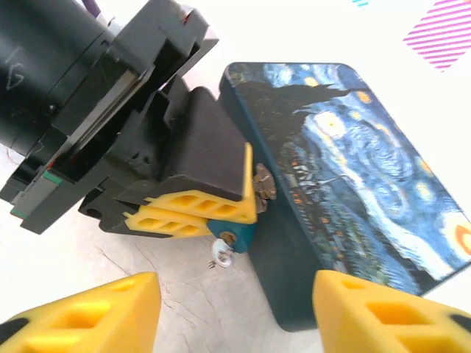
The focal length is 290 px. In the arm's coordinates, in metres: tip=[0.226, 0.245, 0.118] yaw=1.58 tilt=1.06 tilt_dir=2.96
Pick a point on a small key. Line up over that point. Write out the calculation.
Small key: pixel (221, 254)
Where the gripper would land: (183, 322)
Error right in the image ≈ 0.008 m
Error up in the image ≈ 0.027 m
Image right, in the arm's axes = (cos(yaw), sin(yaw)) = (cos(1.58), sin(1.58)) = (-0.009, 1.000)
Image up, in the arm's axes = (-sin(yaw), cos(yaw)) = (-1.000, -0.009)
Move = error right × image right + error up × image up = 0.008 × (-0.009, 1.000) + 0.027 × (-1.000, -0.009) = (-0.027, 0.008) m
Target = tip + move = (0.226, 0.245) + (-0.027, 0.008) = (0.199, 0.253) m
Length of the move = √((-0.027)² + 0.008²) = 0.028 m
Lined up already (within 0.02 m)? 0.028 ≥ 0.02, so no
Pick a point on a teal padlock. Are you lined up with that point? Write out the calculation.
Teal padlock: pixel (239, 232)
Where the gripper would land: (183, 322)
Error right in the image ≈ 0.014 m
Error up in the image ≈ 0.034 m
Image right, in the arm's axes = (cos(yaw), sin(yaw)) = (cos(1.58), sin(1.58)) = (-0.009, 1.000)
Image up, in the arm's axes = (-sin(yaw), cos(yaw)) = (-1.000, -0.009)
Move = error right × image right + error up × image up = 0.014 × (-0.009, 1.000) + 0.034 × (-1.000, -0.009) = (-0.034, 0.014) m
Target = tip + move = (0.226, 0.245) + (-0.034, 0.014) = (0.192, 0.259) m
Length of the move = √((-0.034)² + 0.014²) = 0.037 m
Lined up (within 0.02 m)? 0.037 ≥ 0.02, so no
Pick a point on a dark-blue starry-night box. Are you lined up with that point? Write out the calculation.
Dark-blue starry-night box: pixel (354, 176)
Where the gripper would land: (183, 322)
Error right in the image ≈ 0.086 m
Error up in the image ≈ 0.074 m
Image right, in the arm's axes = (cos(yaw), sin(yaw)) = (cos(1.58), sin(1.58)) = (-0.009, 1.000)
Image up, in the arm's axes = (-sin(yaw), cos(yaw)) = (-1.000, -0.009)
Move = error right × image right + error up × image up = 0.086 × (-0.009, 1.000) + 0.074 × (-1.000, -0.009) = (-0.075, 0.085) m
Target = tip + move = (0.226, 0.245) + (-0.075, 0.085) = (0.151, 0.330) m
Length of the move = √((-0.075)² + 0.085²) = 0.113 m
Lined up (within 0.02 m)? 0.113 ≥ 0.02, so no
